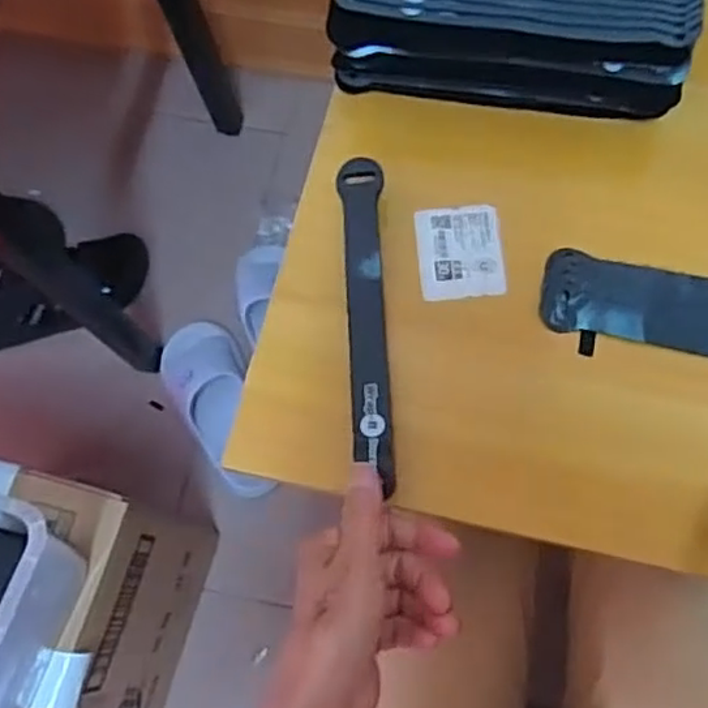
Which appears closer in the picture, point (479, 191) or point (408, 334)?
point (408, 334)

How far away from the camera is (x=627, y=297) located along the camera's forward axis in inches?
17.15

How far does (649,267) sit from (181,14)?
2.195 feet

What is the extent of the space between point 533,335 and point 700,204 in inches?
6.32

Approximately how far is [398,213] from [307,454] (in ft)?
0.547

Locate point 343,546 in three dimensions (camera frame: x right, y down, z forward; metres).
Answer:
(-0.004, 0.090, 0.364)

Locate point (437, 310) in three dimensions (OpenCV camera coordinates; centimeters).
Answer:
(4.9, -2.5, 44.9)

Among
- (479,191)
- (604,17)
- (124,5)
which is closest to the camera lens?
(604,17)

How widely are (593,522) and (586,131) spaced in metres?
0.285

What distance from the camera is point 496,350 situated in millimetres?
439

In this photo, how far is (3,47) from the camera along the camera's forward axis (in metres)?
1.133

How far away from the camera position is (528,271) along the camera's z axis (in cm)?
44.7

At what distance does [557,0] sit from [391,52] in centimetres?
9.8

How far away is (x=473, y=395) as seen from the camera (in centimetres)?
43.4

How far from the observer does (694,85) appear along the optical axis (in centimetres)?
53.9

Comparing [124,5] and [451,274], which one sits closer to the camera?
[451,274]

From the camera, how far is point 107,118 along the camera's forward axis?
124.2 centimetres

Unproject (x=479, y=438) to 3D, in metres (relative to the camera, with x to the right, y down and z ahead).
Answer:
(0.070, 0.047, 0.428)

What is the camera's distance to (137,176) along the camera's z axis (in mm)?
1107

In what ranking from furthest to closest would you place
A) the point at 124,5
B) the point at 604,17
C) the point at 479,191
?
the point at 124,5
the point at 479,191
the point at 604,17

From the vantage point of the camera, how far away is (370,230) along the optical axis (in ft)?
1.495

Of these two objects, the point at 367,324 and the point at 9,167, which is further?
the point at 9,167

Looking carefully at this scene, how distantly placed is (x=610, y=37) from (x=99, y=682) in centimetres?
64.1
